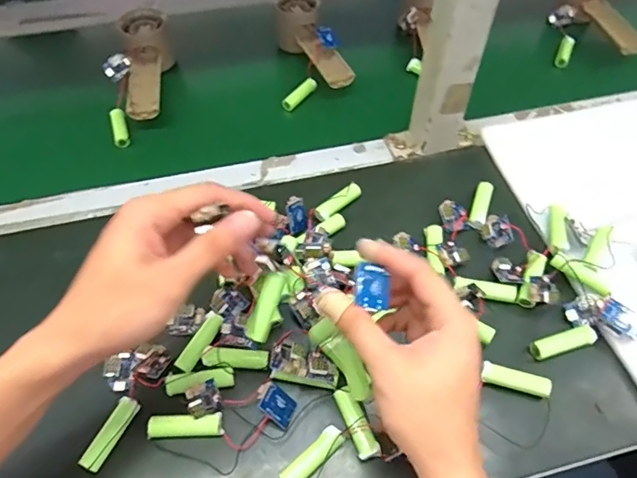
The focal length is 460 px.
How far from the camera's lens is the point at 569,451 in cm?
33.2

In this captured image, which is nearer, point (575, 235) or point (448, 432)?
point (448, 432)

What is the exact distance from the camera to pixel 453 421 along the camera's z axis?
0.250 m

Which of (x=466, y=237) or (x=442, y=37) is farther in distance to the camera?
(x=466, y=237)

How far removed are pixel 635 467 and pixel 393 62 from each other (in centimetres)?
64.1

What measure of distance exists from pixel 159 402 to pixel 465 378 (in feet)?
0.726

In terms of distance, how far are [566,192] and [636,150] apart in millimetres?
109

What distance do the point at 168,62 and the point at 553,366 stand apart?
21.09 inches

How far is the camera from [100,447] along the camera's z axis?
0.321m

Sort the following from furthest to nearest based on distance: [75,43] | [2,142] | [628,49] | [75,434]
1. [2,142]
2. [75,43]
3. [628,49]
4. [75,434]

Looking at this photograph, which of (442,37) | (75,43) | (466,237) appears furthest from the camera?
(75,43)

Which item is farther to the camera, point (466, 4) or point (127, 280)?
point (466, 4)

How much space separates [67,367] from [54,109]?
0.891m

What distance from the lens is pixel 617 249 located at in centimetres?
41.2

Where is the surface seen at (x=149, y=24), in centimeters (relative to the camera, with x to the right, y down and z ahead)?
(-20.4, -25.9, 55.9)

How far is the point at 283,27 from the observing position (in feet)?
1.905

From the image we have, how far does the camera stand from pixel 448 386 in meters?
0.252

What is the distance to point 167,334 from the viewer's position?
0.378 m

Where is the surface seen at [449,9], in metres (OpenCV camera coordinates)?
(0.105, -0.184, 0.372)

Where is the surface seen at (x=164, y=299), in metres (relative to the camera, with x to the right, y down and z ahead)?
(-0.082, 0.032, 0.246)

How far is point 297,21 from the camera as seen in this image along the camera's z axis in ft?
1.889

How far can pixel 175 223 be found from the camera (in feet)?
0.863

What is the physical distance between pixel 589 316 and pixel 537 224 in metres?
0.091
